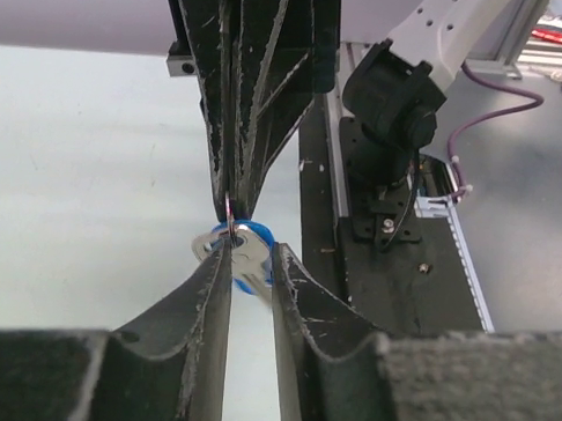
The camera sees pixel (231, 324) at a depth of 0.394 m.
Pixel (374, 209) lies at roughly 0.481 m from the camera.
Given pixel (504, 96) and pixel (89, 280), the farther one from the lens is pixel (504, 96).
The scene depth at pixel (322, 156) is 0.562 m.
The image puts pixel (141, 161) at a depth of 0.514 m.
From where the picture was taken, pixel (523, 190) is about 0.546 m away.
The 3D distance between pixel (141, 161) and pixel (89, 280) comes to 0.164 m.
